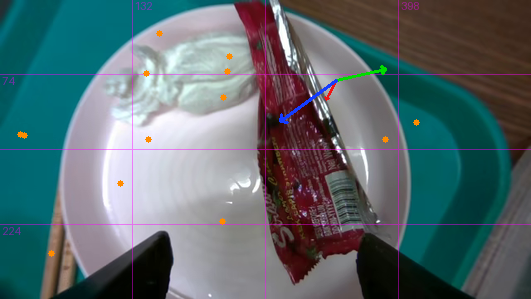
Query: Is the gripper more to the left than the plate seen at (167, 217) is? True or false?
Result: false
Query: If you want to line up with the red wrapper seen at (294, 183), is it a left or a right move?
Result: right
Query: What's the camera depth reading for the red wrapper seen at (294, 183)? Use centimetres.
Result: around 14.3 cm
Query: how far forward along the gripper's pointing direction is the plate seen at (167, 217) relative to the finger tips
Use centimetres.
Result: around 5.7 cm
